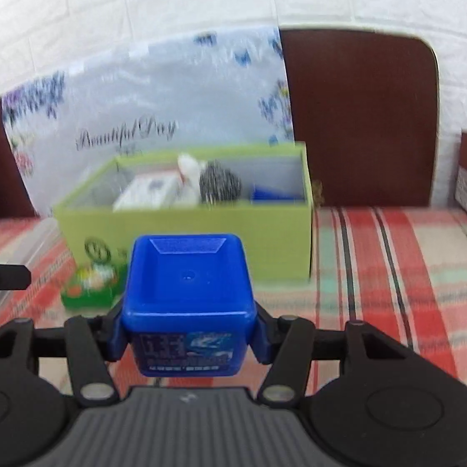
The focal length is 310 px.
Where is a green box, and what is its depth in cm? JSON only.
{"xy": [273, 231], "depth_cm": 25.9}
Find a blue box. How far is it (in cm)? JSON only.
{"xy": [187, 308], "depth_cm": 10.7}
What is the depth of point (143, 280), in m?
0.117
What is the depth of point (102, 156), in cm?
45.9
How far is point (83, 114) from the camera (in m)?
0.429
